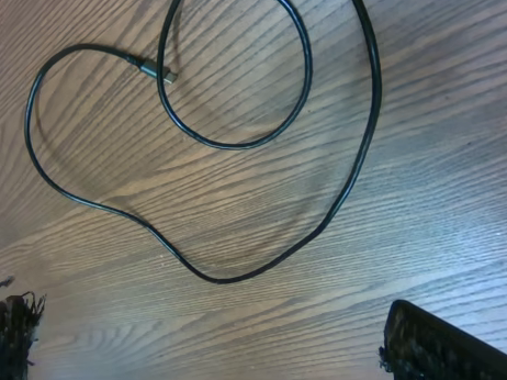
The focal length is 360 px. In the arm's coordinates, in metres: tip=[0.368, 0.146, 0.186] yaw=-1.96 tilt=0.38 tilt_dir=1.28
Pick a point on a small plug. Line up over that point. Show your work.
Small plug: at (147, 67)
Going straight down, the gripper lands at: (316, 122)
Error right in the picture ~ -0.137 m
Error up in the picture ~ 0.030 m
Picture right, in the arm's axes = (cos(yaw), sin(yaw)) = (cos(-1.96), sin(-1.96)) = (-0.379, -0.925)
Picture up, in the arm's axes = (-sin(yaw), cos(yaw)) = (0.925, -0.379)
Move = error right * picture right + error up * picture up = -0.137 * (-0.379, -0.925) + 0.030 * (0.925, -0.379) = (0.080, 0.115) m
Goal = tip + move = (0.368, 0.146) + (0.080, 0.115) = (0.448, 0.261) m
Distance to move = sqrt(0.080**2 + 0.115**2) = 0.140 m
Already lined up (within 0.02 m)? 0.140 >= 0.02, so no
